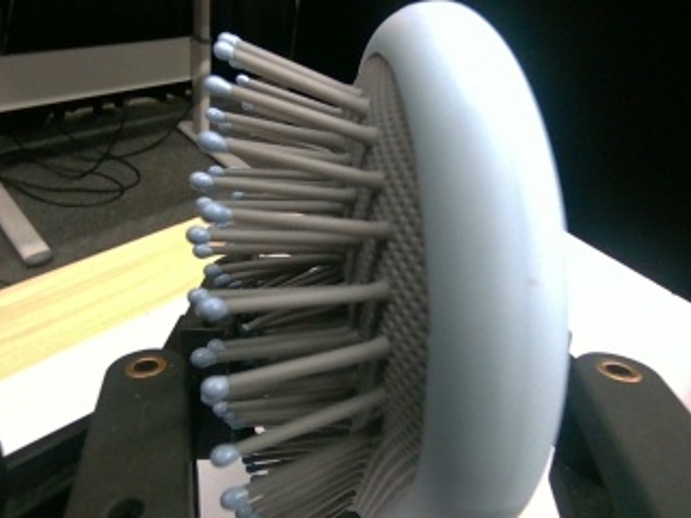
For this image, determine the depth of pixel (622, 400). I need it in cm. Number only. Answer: 7.1
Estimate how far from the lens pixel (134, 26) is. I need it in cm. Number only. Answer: 151.9
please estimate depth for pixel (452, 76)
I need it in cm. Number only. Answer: 6.2
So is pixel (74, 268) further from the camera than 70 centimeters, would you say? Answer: no
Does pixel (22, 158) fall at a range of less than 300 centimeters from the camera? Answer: yes
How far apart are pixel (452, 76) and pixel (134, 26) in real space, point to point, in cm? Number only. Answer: 179.4
